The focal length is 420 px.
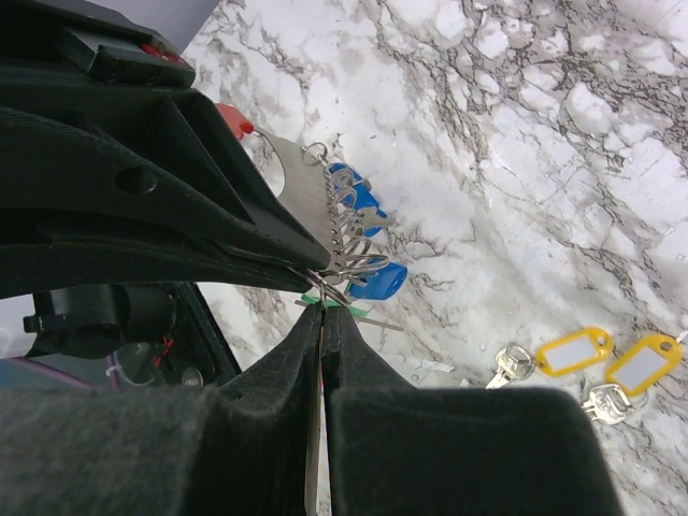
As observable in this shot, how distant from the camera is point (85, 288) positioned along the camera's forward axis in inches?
14.09

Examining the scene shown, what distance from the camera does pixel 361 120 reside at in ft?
1.23

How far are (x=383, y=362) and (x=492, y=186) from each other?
258 mm

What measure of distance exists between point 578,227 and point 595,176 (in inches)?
1.40

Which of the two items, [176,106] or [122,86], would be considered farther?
[176,106]

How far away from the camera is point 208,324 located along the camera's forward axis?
0.45 meters

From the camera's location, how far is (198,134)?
15.2 cm

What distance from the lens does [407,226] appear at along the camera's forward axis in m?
0.35

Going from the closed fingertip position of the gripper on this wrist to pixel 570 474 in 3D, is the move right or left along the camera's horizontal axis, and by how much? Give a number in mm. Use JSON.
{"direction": "right", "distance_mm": 23}

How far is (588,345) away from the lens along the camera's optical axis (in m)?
0.28

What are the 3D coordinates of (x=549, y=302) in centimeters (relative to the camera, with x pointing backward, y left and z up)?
(-29.1, -14.1, -2.9)

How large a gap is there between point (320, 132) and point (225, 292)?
187 millimetres

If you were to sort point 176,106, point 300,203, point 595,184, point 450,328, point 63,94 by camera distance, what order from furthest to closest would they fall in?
point 450,328
point 595,184
point 300,203
point 176,106
point 63,94

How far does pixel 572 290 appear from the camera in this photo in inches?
11.22

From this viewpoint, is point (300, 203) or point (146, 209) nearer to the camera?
point (146, 209)

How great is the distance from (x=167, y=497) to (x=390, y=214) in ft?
1.09

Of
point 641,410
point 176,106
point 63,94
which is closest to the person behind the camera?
point 63,94

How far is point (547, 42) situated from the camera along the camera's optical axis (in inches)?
12.07

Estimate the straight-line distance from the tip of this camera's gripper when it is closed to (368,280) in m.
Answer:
0.04

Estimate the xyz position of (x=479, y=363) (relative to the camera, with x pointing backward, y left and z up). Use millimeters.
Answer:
(-309, -98, -76)

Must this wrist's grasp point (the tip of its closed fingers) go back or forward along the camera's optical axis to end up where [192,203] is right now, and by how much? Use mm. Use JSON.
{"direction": "back", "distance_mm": 35}

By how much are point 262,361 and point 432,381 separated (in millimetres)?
256

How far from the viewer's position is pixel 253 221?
0.460ft

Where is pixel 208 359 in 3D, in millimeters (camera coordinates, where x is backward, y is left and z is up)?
(-431, 141, -102)

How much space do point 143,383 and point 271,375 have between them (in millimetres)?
465

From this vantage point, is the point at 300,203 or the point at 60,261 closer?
the point at 60,261

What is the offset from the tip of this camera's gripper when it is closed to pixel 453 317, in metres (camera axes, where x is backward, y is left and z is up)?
(-0.173, -0.088, -0.026)
